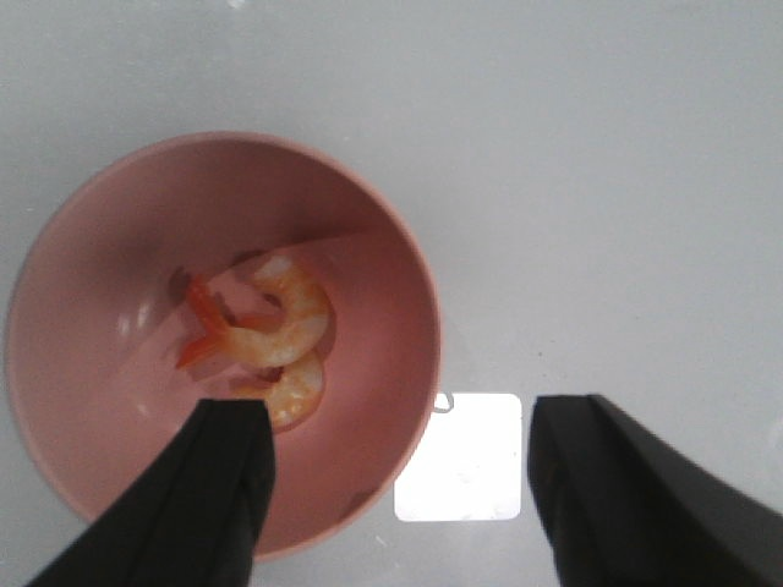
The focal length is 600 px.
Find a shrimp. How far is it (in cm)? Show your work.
Pixel: (291, 398)
Edges: (278, 379), (300, 422)
Span in the image = √((300 − 278)² + (422 − 379)²) = 48 px
Real span ≈ 1.9 cm
Depth = focal length × real span ÷ span in the image = 600 × 1.9 ÷ 48 = 23.8 cm
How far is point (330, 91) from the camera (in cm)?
25.7
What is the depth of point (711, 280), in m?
0.265
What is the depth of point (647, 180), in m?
0.264
